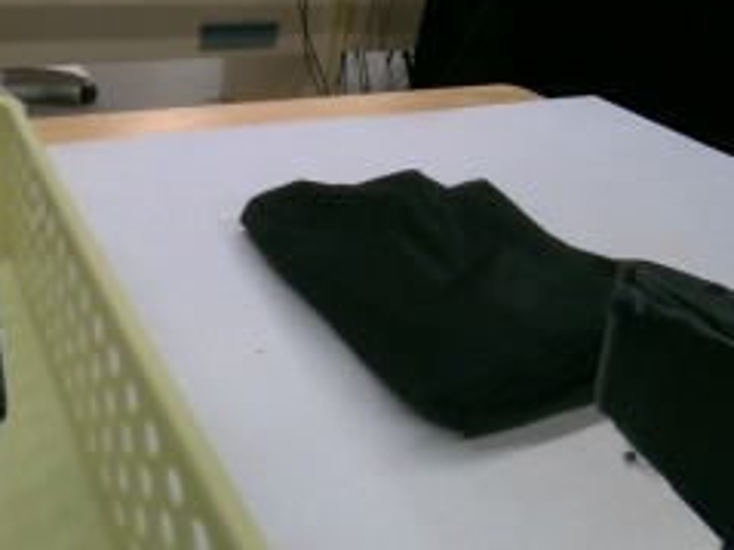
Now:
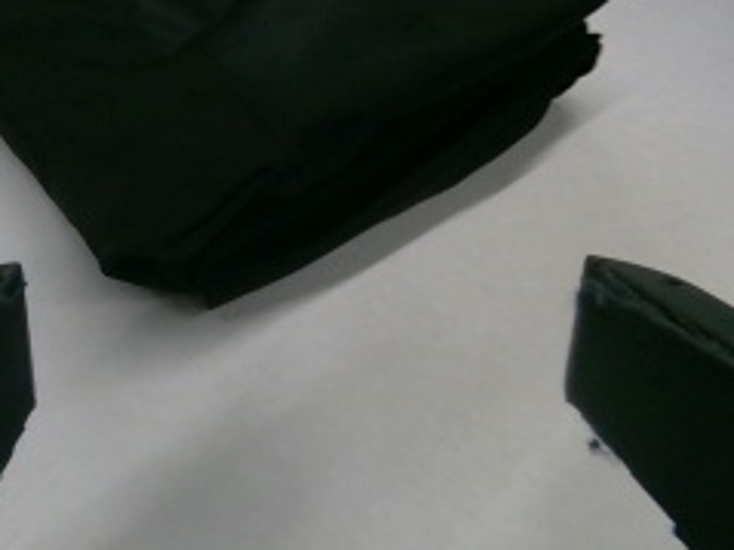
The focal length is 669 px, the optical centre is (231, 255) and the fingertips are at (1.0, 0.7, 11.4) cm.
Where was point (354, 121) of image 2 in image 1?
[568, 342]
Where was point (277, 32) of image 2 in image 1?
[508, 286]
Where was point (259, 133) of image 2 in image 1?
[516, 339]
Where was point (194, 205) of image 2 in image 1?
[480, 370]
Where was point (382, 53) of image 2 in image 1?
[578, 308]
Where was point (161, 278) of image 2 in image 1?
[444, 414]
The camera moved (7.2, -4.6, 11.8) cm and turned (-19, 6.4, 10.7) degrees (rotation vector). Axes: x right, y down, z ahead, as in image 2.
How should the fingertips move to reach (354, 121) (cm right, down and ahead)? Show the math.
Same point in image 1: (568, 342)
Lens distortion: small
Without the rotation = (568, 342) rotated by (19, -6.4, -10.7) degrees = (476, 63)
Disparity in x = 476 - 354 = 122 px
Pixels from centre = 476 - 231 = 245 px
Depth = (focal length * move right - pixels from centre * move ahead) / disparity = (669 * 7.2 - 245 * 11.8) / 122 = (4816.8 - 2891) / 122 = 1925.8 / 122 = 15.8 cm
Right of the camera = (x - centre x) * depth / focal length = (354 - 231) * 15.8 / 669 = 2.9 cm
Down from the camera = (y - centre y) * depth / focal length = (121 - 255) * 15.8 / 669 = -3.2 cm
From the fingertips = (right, down, depth) - fingertips = (2.9, -3.2, 15.8) - (1.0, 0.7, 11.4) = (1.9, -3.9, 4.4) cm
Would closing now pinch that exact spot? no
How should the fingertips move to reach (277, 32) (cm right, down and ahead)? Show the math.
Same point in image 1: (508, 286)
Lens distortion: small
Without the rotation = (508, 286) rotated by (19, -6.4, -10.7) degrees = (416, 16)
Disparity in x = 416 - 277 = 139 px
Pixels from centre = 416 - 231 = 185 px
Depth = (focal length * move right - pixels from centre * move ahead) / disparity = (669 * 7.2 - 185 * 11.8) / 139 = (4816.8 - 2183) / 139 = 2633.8 / 139 = 18.9 cm
Right of the camera = (x - centre x) * depth / focal length = (277 - 231) * 18.9 / 669 = 1.3 cm
Down from the camera = (y - centre y) * depth / focal length = (32 - 255) * 18.9 / 669 = -6.3 cm
From the fingertips = (right, down, depth) - fingertips = (1.3, -6.3, 18.9) - (1.0, 0.7, 11.4) = (0.3, -7.0, 7.5) cm
Would closing now pinch that exact spot? no
